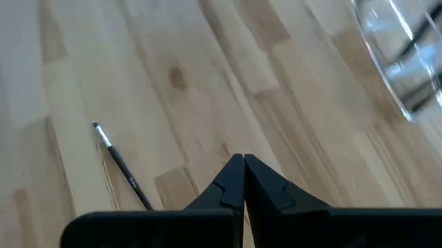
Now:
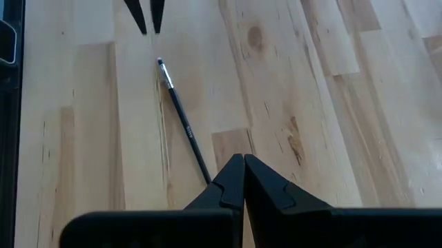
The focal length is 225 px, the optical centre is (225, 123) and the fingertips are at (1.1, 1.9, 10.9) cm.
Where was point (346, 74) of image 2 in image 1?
[266, 89]
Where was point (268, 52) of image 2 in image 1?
[191, 88]
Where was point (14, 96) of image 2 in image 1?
out of view
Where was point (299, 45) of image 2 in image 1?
[218, 73]
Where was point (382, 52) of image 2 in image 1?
[296, 59]
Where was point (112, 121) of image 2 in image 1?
[64, 191]
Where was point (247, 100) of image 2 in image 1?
[179, 139]
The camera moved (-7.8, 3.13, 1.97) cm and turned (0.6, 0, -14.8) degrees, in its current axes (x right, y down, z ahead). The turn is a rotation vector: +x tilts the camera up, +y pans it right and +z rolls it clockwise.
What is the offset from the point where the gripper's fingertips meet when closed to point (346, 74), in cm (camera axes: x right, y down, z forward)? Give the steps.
In image 1: (266, 89)
Lens distortion: small
Corrected for the turn = (266, 89) rotated by (-0.6, 0, 14.8) degrees = (273, 103)
Disparity in x = 273 - 346 = -73 px
Pixels from centre = 273 - 225 = 48 px
Depth = (focal length * move right - pixels from centre * move ahead) / disparity = (225 * (-7.8) - 48 * 1.97) / (-73) = (-1755 - 94.56) / (-73) = -1849.56 / (-73) = 25.3 cm
Right of the camera = (x - centre x) * depth / focal length = (346 - 225) * 25.3 / 225 = 13.6 cm
Down from the camera = (y - centre y) * depth / focal length = (74 - 123) * 25.3 / 225 = -5.5 cm
Offset = (right, down, depth) - fingertips = (13.6, -5.5, 25.3) - (1.1, 1.9, 10.9) = (12.5, -7.4, 14.4) cm
Is that point where the fingertips would close? no
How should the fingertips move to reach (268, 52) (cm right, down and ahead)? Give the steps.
In image 1: (191, 88)
Lens distortion: small
Corrected for the turn = (191, 88) rotated by (-0.6, 0, 14.8) degrees = (201, 83)
Disparity in x = 201 - 268 = -67 px
Pixels from centre = 201 - 225 = -24 px
Depth = (focal length * move right - pixels from centre * move ahead) / disparity = (225 * (-7.8) - (-24) * 1.97) / (-67) = (-1755 - (-47.28)) / (-67) = -1707.72 / (-67) = 25.5 cm
Right of the camera ~ 5.0 cm
Down from the camera ~ -8.2 cm
Offset = (right, down, depth) - fingertips = (5.0, -8.2, 25.5) - (1.1, 1.9, 10.9) = (3.9, -10.1, 14.6) cm
Is that point where the fingertips would close? no
